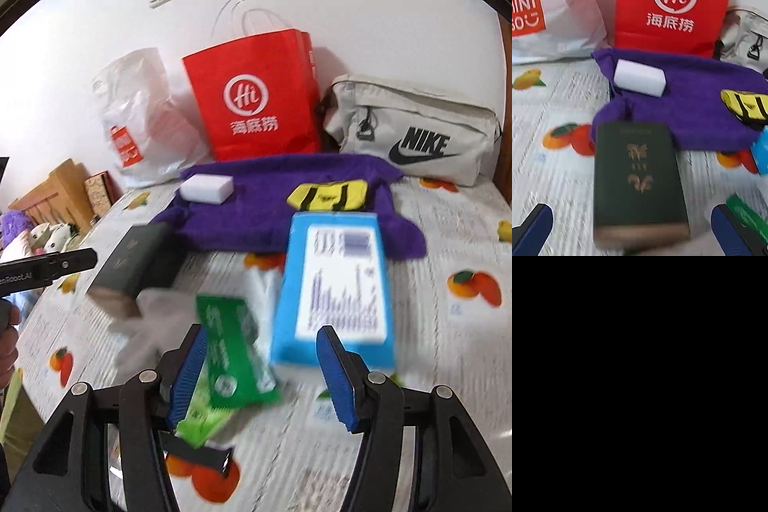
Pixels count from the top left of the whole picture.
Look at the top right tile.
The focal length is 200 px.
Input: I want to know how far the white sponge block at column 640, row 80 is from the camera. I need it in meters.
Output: 0.304 meters, roughly.
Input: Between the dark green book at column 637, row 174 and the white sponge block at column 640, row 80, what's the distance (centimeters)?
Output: Around 18.3 centimeters, point to point.
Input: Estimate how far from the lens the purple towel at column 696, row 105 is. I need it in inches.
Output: It's roughly 13.0 inches from the lens.
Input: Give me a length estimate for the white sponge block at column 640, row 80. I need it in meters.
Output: I make the white sponge block at column 640, row 80 about 0.082 meters.
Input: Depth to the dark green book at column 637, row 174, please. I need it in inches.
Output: It's roughly 6.9 inches from the lens.
